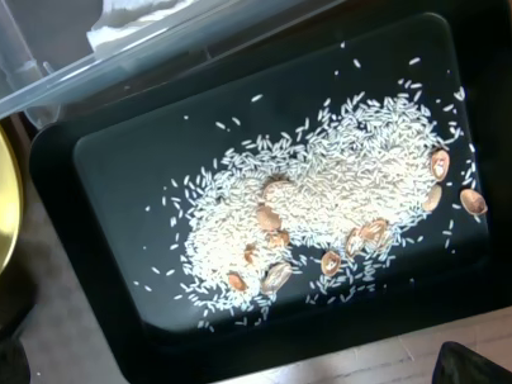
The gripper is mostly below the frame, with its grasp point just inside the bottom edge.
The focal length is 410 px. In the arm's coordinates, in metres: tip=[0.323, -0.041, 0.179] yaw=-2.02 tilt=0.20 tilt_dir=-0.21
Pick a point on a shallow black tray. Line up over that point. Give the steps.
Shallow black tray: at (109, 156)
Going straight down, the gripper lands at: (240, 213)
Offset right in the image ≈ -0.088 m
Offset up in the image ≈ 0.037 m
Image right, in the arm's axes = (cos(yaw), sin(yaw)) = (cos(-2.02), sin(-2.02)) = (-0.434, -0.901)
Image up, in the arm's axes = (-sin(yaw), cos(yaw)) = (0.901, -0.434)
Move = offset right × image right + offset up × image up = -0.088 × (-0.434, -0.901) + 0.037 × (0.901, -0.434) = (0.072, 0.063) m
New position = tip + move = (0.323, -0.041) + (0.072, 0.063) = (0.395, 0.022) m
Distance to move = √(0.072² + 0.063²) = 0.096 m
Lined up before the move (within 0.02 m)? 0.096 ≥ 0.02, so no
